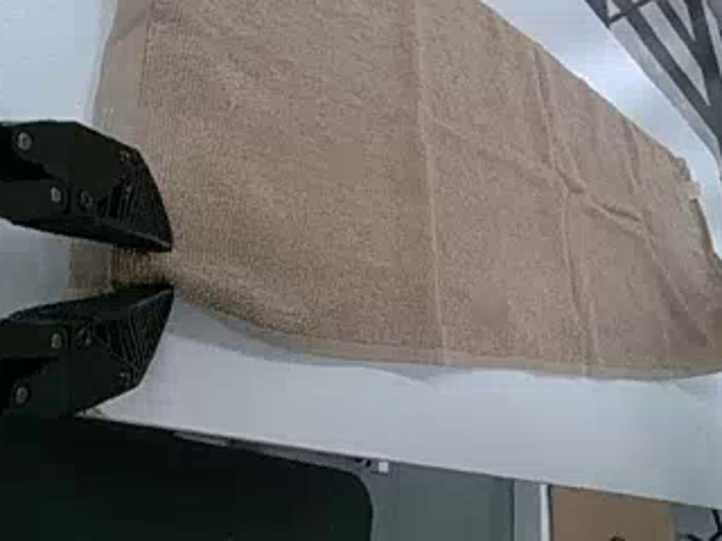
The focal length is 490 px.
Let me know the depth of the point at (353, 48). Round it. 0.31 metres.
Let me know the depth of the point at (312, 231). Round it. 0.25 metres.
Let me know the depth of the point at (377, 194). Round it. 0.29 metres.
Let me know the depth of the point at (497, 167). Round it. 0.39 metres.
Let me know the depth of the point at (373, 138). Round it. 0.30 metres.
Let me know the depth of the point at (653, 122). Round it. 0.72 metres.
